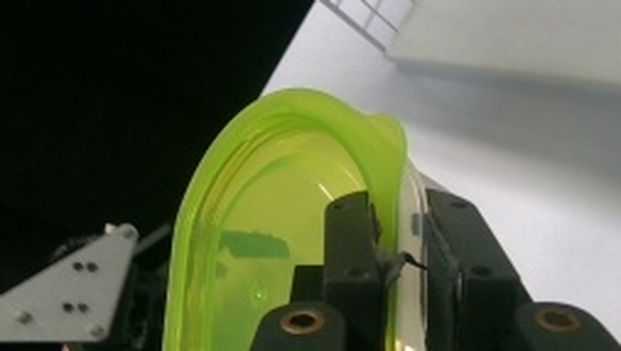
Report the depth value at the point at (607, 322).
approx. 18.8 cm
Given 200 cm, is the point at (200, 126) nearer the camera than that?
yes
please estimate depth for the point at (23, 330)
approx. 26.1 cm
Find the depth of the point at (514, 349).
approx. 6.7 cm
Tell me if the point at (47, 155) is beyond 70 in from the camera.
no
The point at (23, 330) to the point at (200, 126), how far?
approx. 103.6 cm
